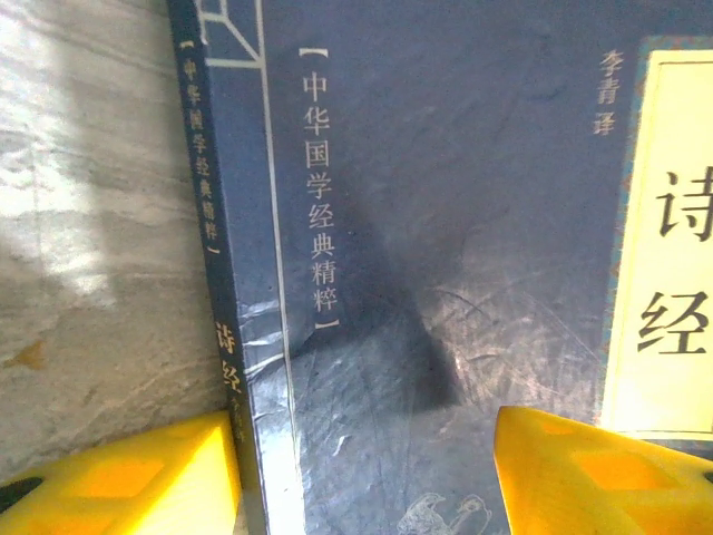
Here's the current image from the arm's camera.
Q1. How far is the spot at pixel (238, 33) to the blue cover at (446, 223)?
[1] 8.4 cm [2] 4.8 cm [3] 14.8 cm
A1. 2

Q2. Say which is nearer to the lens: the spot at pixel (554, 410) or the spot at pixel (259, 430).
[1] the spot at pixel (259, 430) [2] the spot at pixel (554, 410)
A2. 1

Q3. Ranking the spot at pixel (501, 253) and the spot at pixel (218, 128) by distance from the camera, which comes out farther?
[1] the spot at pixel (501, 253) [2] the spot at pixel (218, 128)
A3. 1

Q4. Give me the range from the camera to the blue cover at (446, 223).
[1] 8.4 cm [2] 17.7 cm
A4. 1

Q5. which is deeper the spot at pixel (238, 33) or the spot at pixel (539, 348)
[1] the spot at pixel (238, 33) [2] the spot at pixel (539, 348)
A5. 2

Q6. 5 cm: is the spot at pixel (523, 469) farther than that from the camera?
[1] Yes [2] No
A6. 1

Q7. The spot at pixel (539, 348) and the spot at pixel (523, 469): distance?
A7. 2.8 cm.

